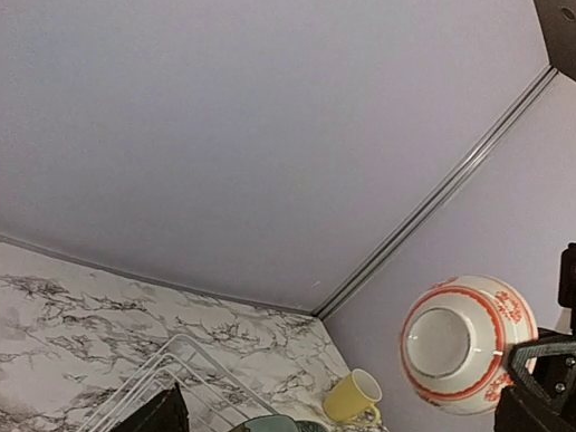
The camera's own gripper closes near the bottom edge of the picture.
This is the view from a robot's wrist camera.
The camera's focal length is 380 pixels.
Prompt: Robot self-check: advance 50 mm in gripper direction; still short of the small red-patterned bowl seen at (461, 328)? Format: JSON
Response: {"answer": true}

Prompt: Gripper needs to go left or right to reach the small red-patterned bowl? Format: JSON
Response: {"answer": "right"}

